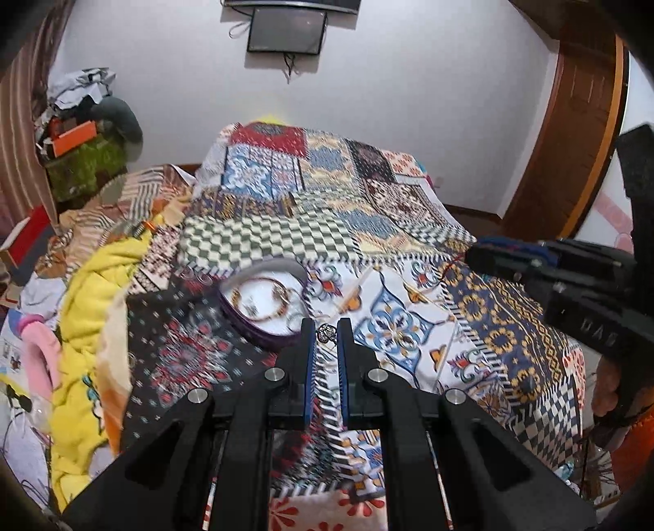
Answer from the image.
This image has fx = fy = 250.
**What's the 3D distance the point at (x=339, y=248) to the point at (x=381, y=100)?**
around 139.5 cm

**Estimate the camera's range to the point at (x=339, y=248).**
around 34.7 cm

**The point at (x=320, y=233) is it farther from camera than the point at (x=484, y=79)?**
no

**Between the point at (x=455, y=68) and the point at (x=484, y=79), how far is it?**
around 27.5 cm

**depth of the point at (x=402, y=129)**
around 144.1 cm

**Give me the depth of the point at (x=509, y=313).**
around 27.3 cm

